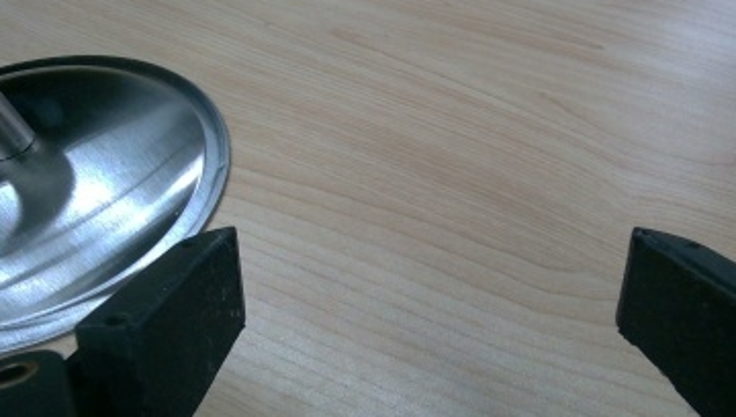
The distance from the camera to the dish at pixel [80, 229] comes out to 0.161 metres.
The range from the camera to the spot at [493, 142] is 0.196 metres.
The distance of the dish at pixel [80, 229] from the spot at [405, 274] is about 0.116 metres.
